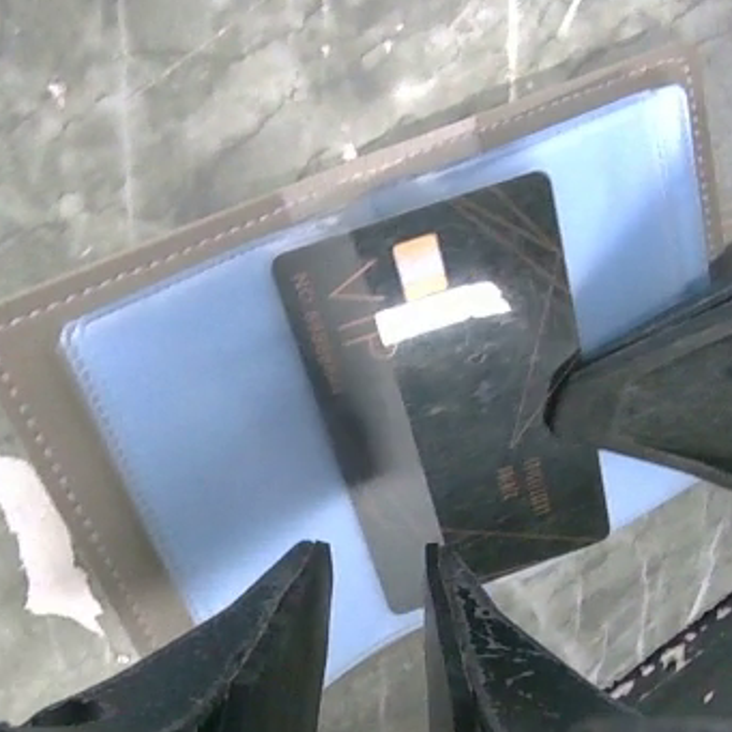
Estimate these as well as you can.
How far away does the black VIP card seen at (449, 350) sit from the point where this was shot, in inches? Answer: That's 6.4 inches.
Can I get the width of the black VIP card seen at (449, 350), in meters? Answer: I'd put it at 0.052 meters.
